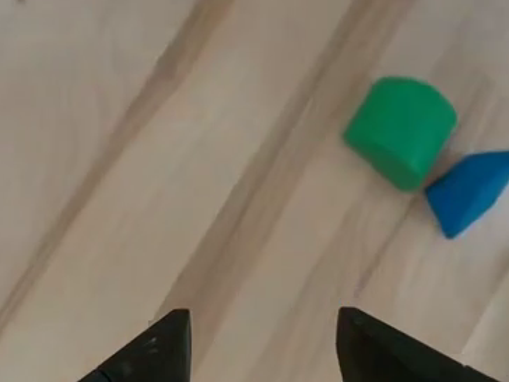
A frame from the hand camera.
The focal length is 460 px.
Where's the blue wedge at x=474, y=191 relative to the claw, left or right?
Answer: right
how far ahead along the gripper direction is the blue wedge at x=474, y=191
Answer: 8.5 centimetres
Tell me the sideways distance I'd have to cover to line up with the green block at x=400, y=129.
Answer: 5.8 centimetres to the right
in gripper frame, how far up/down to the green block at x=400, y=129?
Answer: 4.1 centimetres up
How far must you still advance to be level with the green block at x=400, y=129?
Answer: 7.9 centimetres
